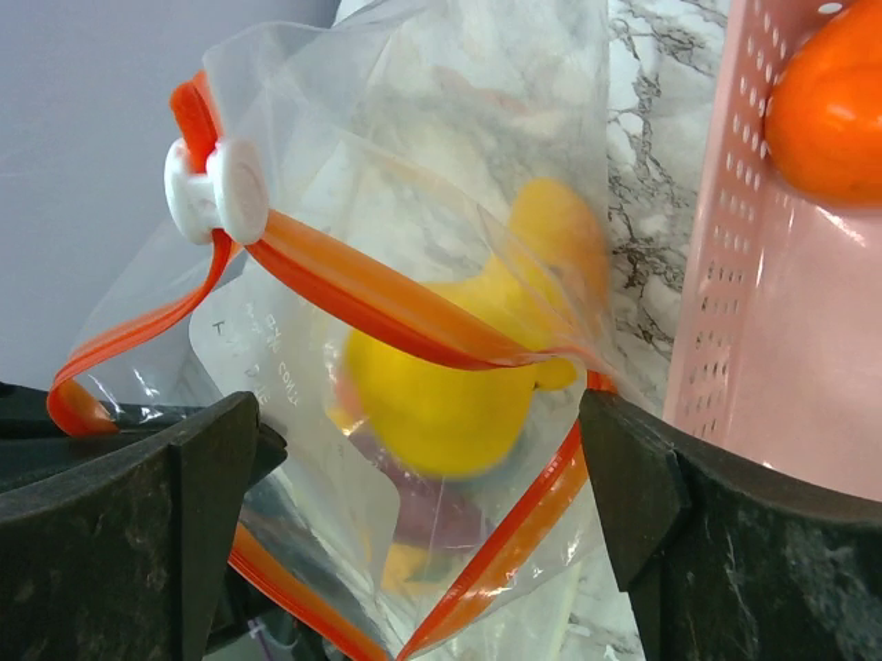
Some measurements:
the orange tomato seen at (824,106) distance along gripper axis = 116 mm.
the pink basket seen at (776,368) distance (gripper tips) = 212 mm.
lateral move to align with the orange tomato seen at (824,106) = Right: 156 mm.
